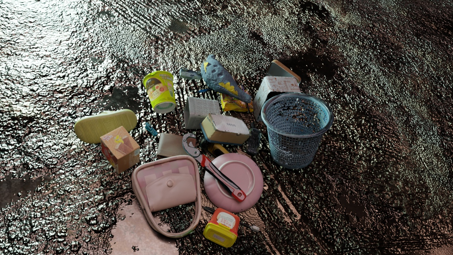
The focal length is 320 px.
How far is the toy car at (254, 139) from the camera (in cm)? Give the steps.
Edge pixels: (256, 128), (251, 154)
Actual size ≈ 9.4 cm
Apparent size = sqrt((256 - 251)^2 + (154 - 128)^2) = 26 px
Depth = focal length * actual size / apparent size = 320 * 9.4 / 26 = 115.7 cm
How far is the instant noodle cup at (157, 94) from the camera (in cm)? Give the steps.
Edge pixels: (159, 70), (159, 113)
Actual size ≈ 15.1 cm
Apparent size = 113 - 70 = 43 px
Depth = focal length * actual size / apparent size = 320 * 15.1 / 43 = 112.4 cm
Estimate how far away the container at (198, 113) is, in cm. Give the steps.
Edge pixels: (183, 113), (220, 113)
Actual size ≈ 13.0 cm
Apparent size = 220 - 183 = 37 px
Depth = focal length * actual size / apparent size = 320 * 13.0 / 37 = 112.4 cm
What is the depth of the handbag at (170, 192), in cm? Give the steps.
Edge pixels: (171, 156), (171, 237)
Actual size ≈ 23.7 cm
Apparent size = 237 - 156 = 81 px
Depth = focal length * actual size / apparent size = 320 * 23.7 / 81 = 93.6 cm
